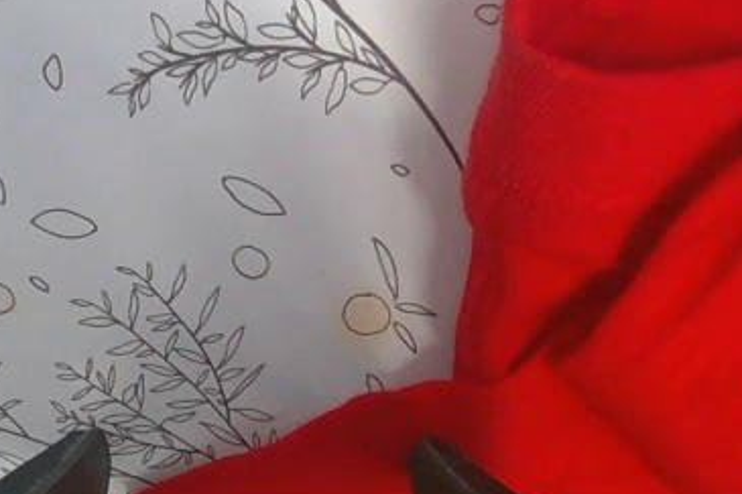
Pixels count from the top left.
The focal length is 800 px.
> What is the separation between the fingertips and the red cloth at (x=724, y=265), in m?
Around 0.084 m
